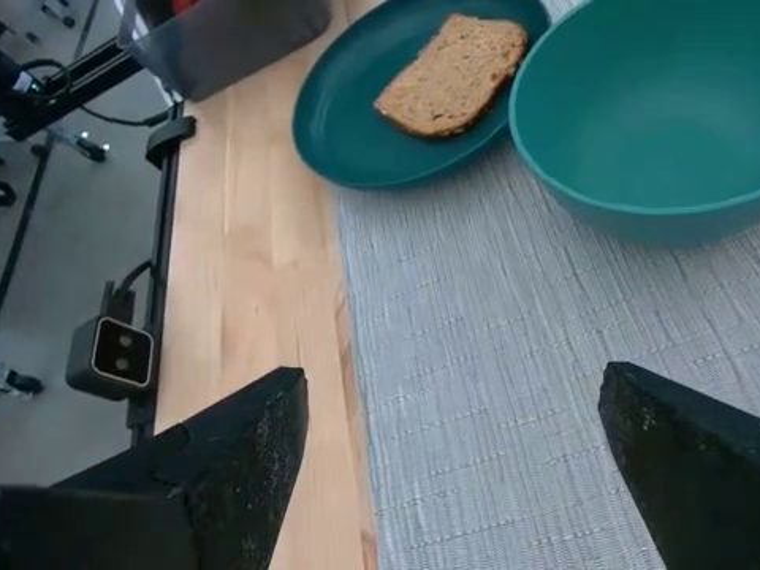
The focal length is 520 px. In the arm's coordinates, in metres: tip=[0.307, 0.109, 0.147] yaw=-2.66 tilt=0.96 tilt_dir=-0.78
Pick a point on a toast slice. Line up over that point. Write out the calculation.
Toast slice: pixel (436, 97)
Spot straight below the gripper: (574, 490)
Gap right in the image ≈ -0.051 m
Gap up in the image ≈ 0.263 m
Image right, in the arm's axes = (cos(yaw), sin(yaw)) = (cos(-2.66), sin(-2.66)) = (-0.886, -0.463)
Image up, in the arm's axes = (-sin(yaw), cos(yaw)) = (0.463, -0.886)
Move = gap right * image right + gap up * image up = -0.051 * (-0.886, -0.463) + 0.263 * (0.463, -0.886) = (0.167, -0.209) m
Target = tip + move = (0.307, 0.109) + (0.167, -0.209) = (0.474, -0.100) m
Distance to move = sqrt(0.167^2 + (-0.209)^2) = 0.268 m
Lined up to begin with (within 0.02 m)? 0.268 >= 0.02, so no
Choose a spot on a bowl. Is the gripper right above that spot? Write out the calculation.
Bowl: pixel (695, 103)
Spot straight below the gripper: (574, 490)
Gap right in the image ≈ 0.099 m
Gap up in the image ≈ 0.191 m
Image right, in the arm's axes = (cos(yaw), sin(yaw)) = (cos(-2.66), sin(-2.66)) = (-0.886, -0.463)
Image up, in the arm's axes = (-sin(yaw), cos(yaw)) = (0.463, -0.886)
Move = gap right * image right + gap up * image up = 0.099 * (-0.886, -0.463) + 0.191 * (0.463, -0.886) = (0.001, -0.215) m
Target = tip + move = (0.307, 0.109) + (0.001, -0.215) = (0.308, -0.106) m
Distance to move = sqrt(0.001^2 + (-0.215)^2) = 0.215 m
Lined up (within 0.02 m)? 0.215 >= 0.02, so no
